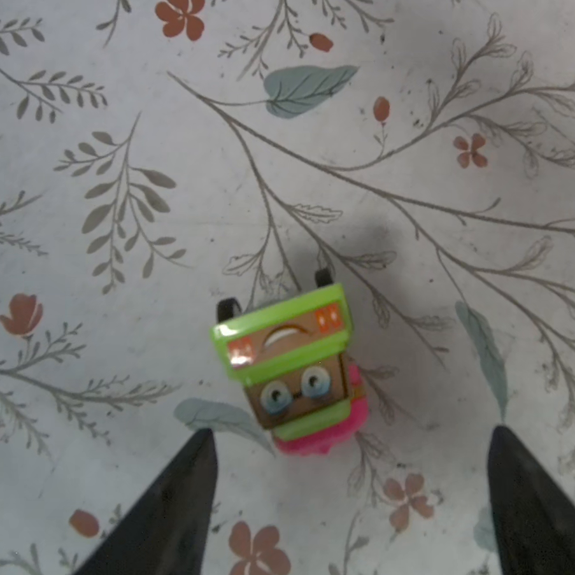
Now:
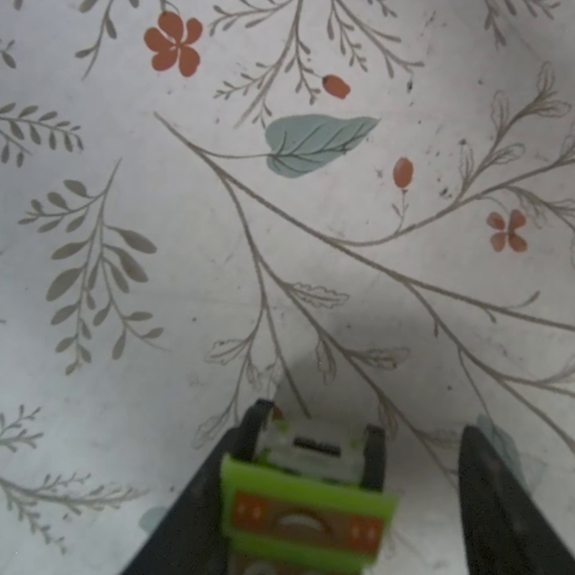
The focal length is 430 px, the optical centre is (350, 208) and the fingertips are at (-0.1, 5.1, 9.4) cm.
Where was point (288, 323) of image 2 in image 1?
[292, 238]
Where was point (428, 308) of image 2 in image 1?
[409, 217]
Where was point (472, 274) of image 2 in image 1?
[444, 187]
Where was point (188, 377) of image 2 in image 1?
[210, 288]
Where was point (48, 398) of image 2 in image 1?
[88, 315]
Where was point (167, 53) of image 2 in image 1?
[175, 22]
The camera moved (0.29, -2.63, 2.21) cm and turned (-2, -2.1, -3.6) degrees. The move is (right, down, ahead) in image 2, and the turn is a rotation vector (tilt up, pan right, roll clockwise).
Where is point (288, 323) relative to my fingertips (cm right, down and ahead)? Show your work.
Same point in image 1: (292, 238)
Lens distortion: small
Corrected for the turn = (292, 238) rotated by (2, 2.1, 3.6) degrees = (307, 220)
Disparity in y = 220 - 323 = -103 px
Pixels from centre = 220 - 208 = 12 px
Depth = (focal length * move down - pixels from centre * move ahead) / disparity = (430 * (-2.63) - 12 * 2.21) / (-103) = (-1130.9 - 26.52) / (-103) = -1157.42 / (-103) = 11.2 cm
Right of the camera ~ -1.7 cm
Down from the camera ~ 2.8 cm
Offset = (right, down, depth) - fingertips = (-1.7, 2.8, 11.2) - (-0.1, 5.1, 9.4) = (-1.6, -2.3, 1.8) cm
Would the fingertips close on that exact spot? no
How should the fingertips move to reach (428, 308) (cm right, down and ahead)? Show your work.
Same point in image 1: (409, 217)
Lens distortion: small
Corrected for the turn = (409, 217) rotated by (2, 2.1, 3.6) degrees = (425, 206)
Disparity in y = 206 - 308 = -102 px
Pixels from centre = 206 - 208 = -2 px
Depth = (focal length * move down - pixels from centre * move ahead) / disparity = (430 * (-2.63) - (-2) * 2.21) / (-102) = (-1130.9 - (-4.42)) / (-102) = -1126.48 / (-102) = 11.0 cm
Right of the camera ~ 2.0 cm
Down from the camera ~ 2.4 cm
Offset = (right, down, depth) - fingertips = (2.0, 2.4, 11.0) - (-0.1, 5.1, 9.4) = (2.1, -2.7, 1.6) cm
Would the fingertips close on that exact spot? no
